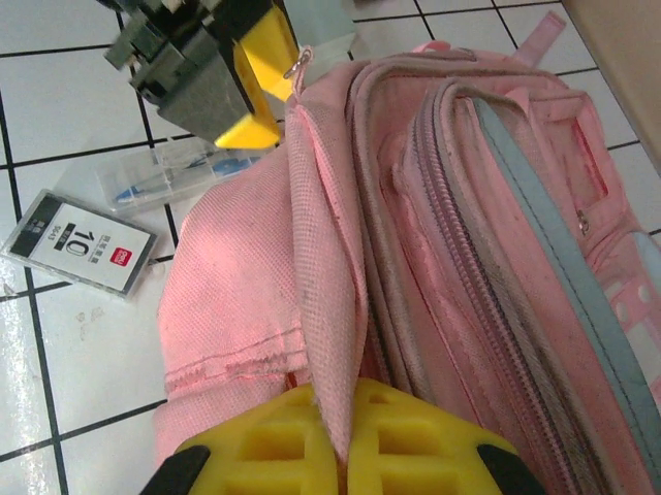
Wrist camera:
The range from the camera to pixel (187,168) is 32.9 cm.
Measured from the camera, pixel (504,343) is 10.5 cm away.
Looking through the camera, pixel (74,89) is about 32.9 cm away.
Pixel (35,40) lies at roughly 33.4 cm from the camera.
